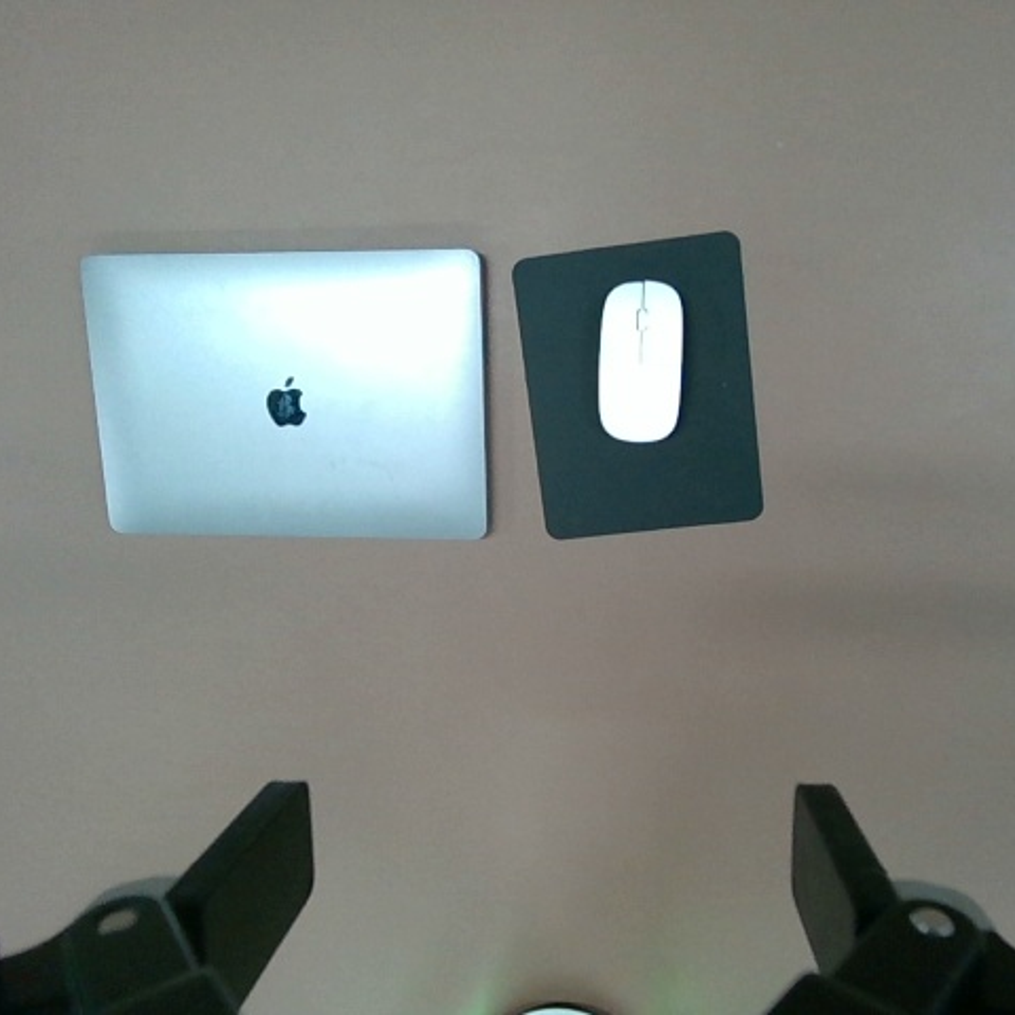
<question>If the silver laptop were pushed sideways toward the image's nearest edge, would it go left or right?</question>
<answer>left</answer>
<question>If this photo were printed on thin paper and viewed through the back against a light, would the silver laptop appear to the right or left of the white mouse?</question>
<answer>right</answer>
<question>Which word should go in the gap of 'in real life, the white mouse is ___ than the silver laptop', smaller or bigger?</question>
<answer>smaller</answer>
